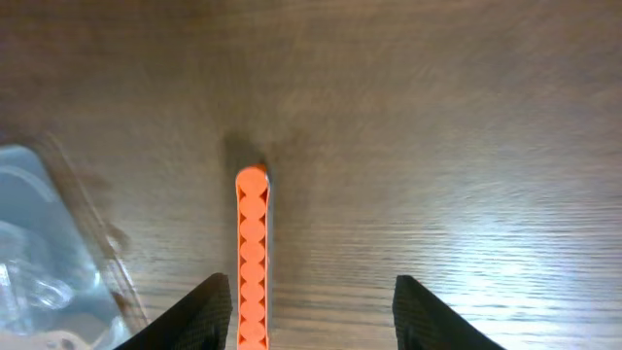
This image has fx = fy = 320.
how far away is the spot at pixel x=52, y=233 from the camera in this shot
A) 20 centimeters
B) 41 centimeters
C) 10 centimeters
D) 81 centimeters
A) 20 centimeters

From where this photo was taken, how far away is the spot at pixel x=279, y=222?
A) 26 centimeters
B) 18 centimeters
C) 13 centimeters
B) 18 centimeters

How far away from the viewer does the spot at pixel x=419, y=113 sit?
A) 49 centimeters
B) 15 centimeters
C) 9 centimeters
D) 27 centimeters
B) 15 centimeters

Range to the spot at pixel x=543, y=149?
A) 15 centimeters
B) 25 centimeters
A) 15 centimeters

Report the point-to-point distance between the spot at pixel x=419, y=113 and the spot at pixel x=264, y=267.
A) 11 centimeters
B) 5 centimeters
A) 11 centimeters

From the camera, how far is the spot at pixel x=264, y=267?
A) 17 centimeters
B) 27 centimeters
A) 17 centimeters

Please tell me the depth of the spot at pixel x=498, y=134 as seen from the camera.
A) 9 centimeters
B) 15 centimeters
B) 15 centimeters

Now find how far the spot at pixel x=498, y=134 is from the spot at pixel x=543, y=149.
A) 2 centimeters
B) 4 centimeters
A) 2 centimeters

